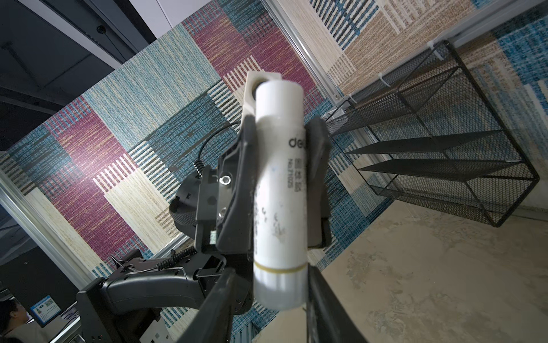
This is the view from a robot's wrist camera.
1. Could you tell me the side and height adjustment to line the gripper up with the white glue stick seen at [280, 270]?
0.005 m to the right; 0.016 m up.
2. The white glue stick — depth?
0.080 m.
